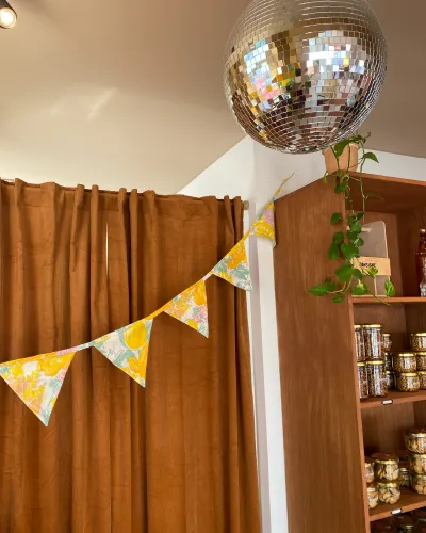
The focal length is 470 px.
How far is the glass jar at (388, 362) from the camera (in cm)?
195.2
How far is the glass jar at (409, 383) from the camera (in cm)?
186.2
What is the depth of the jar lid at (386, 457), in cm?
177.2
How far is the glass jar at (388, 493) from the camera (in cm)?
169.3
